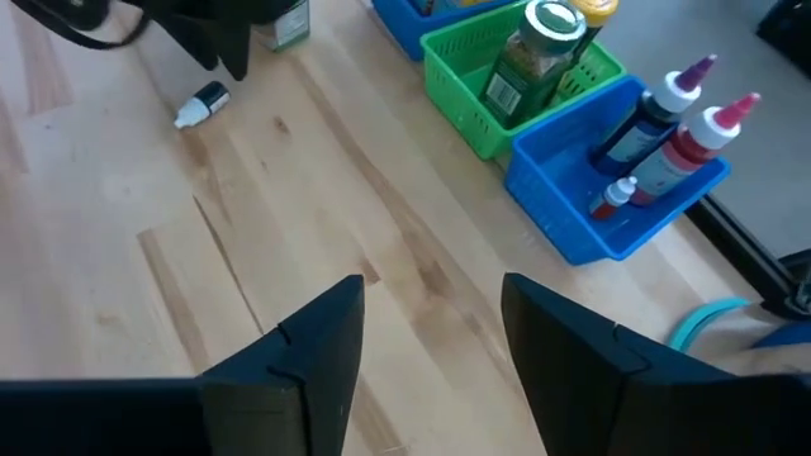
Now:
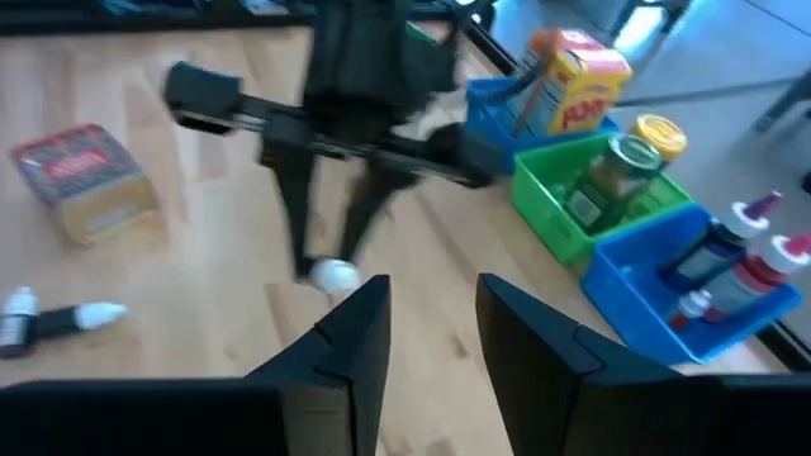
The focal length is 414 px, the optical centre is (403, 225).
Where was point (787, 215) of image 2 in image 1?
[739, 68]
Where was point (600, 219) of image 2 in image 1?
[521, 106]
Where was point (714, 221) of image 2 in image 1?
[645, 95]
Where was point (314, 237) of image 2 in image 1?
[197, 165]
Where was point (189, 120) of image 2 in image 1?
moved
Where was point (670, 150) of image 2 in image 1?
[599, 11]
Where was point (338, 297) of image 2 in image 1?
[227, 234]
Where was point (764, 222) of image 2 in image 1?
[698, 91]
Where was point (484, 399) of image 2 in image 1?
[398, 323]
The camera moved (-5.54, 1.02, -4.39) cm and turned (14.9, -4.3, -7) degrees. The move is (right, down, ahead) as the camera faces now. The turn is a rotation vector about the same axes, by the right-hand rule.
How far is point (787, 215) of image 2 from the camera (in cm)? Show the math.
In image 1: (739, 68)
Lens distortion: small
Corrected for the turn = (739, 68) rotated by (-14.9, 4.3, 7) degrees = (785, 220)
Shift in y = 220 - 215 = 5 px, too small to triangulate
Depth ~ 193.6 cm
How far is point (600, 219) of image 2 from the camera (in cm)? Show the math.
In image 1: (521, 106)
Lens distortion: small
Corrected for the turn = (521, 106) rotated by (-14.9, 4.3, 7) degrees = (558, 232)
Shift in x = 558 - 600 = -42 px
Pixels from centre = 558 - 403 = 155 px
Depth = (focal length * move right - pixels from centre * move ahead) / shift = (414 * (-5.54) - 155 * (-4.39)) / (-42) = (-2293.56 - (-680.45)) / (-42) = -1613.11 / (-42) = 38.4 cm
